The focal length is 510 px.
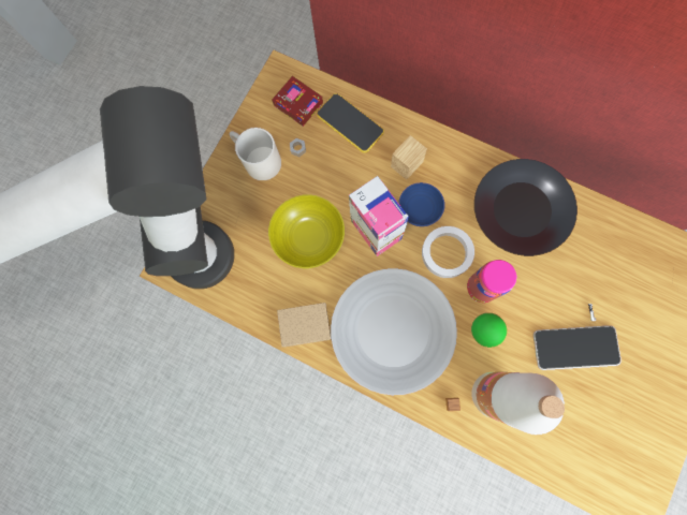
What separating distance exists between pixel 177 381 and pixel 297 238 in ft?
3.210

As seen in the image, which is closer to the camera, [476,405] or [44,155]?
[476,405]

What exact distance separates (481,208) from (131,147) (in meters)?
0.716

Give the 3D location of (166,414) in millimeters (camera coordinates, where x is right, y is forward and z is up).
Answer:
(-608, 1745, -541)

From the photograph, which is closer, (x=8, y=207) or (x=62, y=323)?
(x=8, y=207)

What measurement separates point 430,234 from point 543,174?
0.892ft

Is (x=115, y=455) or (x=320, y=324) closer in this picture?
(x=320, y=324)

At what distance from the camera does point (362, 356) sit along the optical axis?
3.283 ft

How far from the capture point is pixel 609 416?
96.6 cm

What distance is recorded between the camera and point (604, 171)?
131.3 centimetres

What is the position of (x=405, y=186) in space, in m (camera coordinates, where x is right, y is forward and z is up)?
(0.131, 1.079, 0.152)

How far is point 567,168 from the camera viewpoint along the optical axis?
4.553ft

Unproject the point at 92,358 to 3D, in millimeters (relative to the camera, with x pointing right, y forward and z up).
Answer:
(-888, 1796, -359)

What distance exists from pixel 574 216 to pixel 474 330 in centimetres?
31.9

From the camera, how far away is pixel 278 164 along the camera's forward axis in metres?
1.076

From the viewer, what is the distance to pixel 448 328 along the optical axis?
0.995 meters

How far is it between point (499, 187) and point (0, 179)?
188.1 centimetres

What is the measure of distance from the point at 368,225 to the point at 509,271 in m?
0.261

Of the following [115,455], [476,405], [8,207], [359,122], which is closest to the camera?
[8,207]

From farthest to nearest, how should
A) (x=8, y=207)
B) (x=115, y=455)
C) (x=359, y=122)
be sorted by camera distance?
(x=115, y=455) > (x=359, y=122) > (x=8, y=207)

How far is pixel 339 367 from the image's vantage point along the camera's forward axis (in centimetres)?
100.5

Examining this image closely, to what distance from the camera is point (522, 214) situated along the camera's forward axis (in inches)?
41.41

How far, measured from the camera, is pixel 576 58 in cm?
100.5
